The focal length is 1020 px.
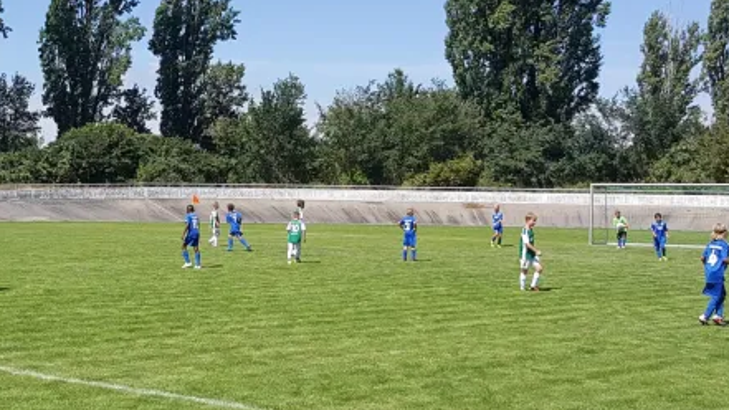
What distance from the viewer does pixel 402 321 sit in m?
17.2

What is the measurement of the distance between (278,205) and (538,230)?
18.7 meters

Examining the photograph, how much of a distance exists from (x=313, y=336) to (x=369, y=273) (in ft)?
36.1

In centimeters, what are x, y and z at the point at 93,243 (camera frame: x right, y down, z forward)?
(-1005, 144, 3761)

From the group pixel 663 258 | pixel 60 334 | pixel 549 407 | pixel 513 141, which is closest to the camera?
pixel 549 407

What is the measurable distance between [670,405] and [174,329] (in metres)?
7.84

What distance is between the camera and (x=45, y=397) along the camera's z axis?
35.2 feet

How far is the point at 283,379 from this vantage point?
1199 centimetres

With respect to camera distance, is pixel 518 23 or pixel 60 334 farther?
pixel 518 23

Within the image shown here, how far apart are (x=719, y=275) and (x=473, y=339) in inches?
194

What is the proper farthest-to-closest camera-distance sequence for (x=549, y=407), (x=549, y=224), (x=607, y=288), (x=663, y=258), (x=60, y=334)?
(x=549, y=224) → (x=663, y=258) → (x=607, y=288) → (x=60, y=334) → (x=549, y=407)

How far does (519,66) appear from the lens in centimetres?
7508

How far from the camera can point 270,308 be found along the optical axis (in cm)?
1859

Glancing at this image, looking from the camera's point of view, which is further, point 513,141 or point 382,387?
point 513,141

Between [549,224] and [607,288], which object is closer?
[607,288]

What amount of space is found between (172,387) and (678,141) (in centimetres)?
7244

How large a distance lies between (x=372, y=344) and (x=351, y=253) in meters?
19.7

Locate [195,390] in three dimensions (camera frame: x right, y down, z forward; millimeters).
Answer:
(-1854, 2043, 11225)

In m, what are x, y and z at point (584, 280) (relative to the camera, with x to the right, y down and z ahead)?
(5.50, 1.88, 25.78)

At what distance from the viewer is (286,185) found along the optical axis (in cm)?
7286

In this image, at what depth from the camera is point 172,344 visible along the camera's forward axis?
14348 millimetres

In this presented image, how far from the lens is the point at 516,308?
1943 cm

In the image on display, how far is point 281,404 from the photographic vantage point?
1065 cm
